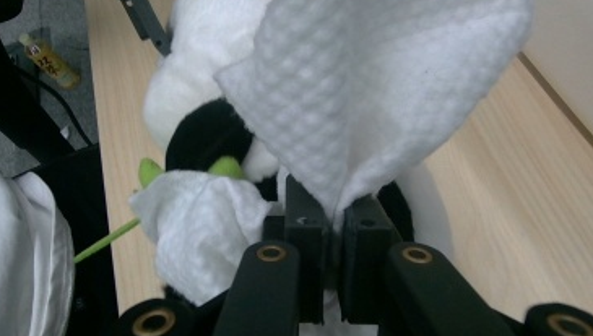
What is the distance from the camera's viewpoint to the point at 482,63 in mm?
81

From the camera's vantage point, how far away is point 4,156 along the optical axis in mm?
1095

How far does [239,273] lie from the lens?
0.064m

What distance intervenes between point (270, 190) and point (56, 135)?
54.8cm

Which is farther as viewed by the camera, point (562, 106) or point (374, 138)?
point (562, 106)

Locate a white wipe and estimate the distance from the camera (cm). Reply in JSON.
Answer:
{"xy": [382, 80], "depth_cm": 8.5}

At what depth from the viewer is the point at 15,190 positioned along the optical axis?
35.4cm

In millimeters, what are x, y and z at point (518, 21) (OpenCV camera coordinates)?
(49, -32, 79)

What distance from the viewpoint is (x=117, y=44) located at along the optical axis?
33.4 cm

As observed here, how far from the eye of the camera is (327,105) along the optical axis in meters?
0.079

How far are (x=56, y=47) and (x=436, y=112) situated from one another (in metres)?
1.537

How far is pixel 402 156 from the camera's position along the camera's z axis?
3.45 inches

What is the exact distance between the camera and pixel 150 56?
32.5cm

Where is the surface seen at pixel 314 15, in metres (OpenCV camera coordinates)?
(0.004, -0.031, 0.071)

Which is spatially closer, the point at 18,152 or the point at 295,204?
the point at 295,204

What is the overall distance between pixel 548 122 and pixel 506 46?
0.233m

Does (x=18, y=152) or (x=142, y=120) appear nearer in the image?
(x=142, y=120)

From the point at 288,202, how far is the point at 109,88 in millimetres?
292
